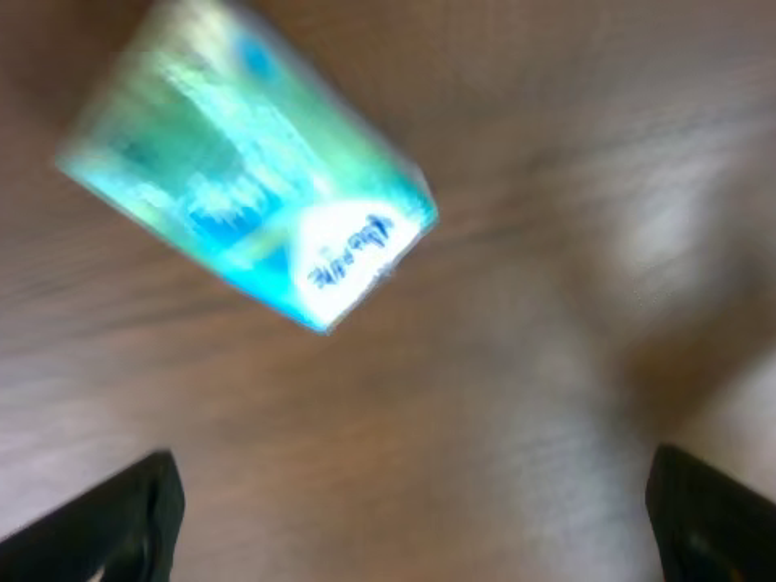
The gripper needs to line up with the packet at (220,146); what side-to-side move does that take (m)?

0.041 metres to the left

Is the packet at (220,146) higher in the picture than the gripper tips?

yes

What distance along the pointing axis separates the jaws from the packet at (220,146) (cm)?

roughly 4.3 centimetres

